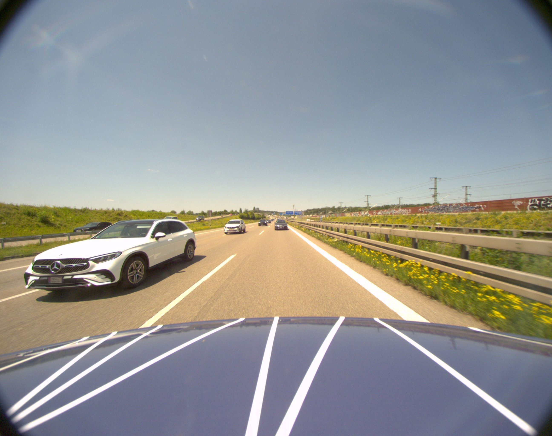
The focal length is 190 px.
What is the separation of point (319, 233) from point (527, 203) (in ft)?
124

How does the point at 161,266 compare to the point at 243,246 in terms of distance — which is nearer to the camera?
the point at 161,266

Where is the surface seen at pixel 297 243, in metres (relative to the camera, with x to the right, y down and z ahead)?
(1.34, 1.52, 12.78)

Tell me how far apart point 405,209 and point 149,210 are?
75.1 metres

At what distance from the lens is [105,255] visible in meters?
4.25

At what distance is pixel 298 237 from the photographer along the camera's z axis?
16.8m

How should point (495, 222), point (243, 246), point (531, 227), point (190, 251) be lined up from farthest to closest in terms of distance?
point (495, 222), point (531, 227), point (243, 246), point (190, 251)

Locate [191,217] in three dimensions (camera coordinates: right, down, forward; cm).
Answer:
(-3389, -118, 7711)

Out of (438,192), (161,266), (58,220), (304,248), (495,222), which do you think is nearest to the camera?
(161,266)

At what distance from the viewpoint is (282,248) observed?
10.9 meters

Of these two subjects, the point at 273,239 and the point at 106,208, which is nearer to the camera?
the point at 273,239

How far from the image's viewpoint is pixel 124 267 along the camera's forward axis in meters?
4.27

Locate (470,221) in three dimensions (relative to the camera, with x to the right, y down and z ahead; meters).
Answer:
(33.71, 0.22, 33.68)

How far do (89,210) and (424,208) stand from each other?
74.5 metres

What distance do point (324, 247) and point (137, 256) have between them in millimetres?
8549

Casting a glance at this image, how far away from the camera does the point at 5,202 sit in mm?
24061

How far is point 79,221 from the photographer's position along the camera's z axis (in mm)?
30474

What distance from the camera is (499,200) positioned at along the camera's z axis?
109 feet

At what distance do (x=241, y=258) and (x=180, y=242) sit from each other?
2523 mm

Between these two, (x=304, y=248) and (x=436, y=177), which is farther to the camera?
(x=436, y=177)

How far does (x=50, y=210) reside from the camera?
29.0 meters

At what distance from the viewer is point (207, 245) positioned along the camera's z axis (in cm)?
1309

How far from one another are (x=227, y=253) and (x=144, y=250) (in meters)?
4.89
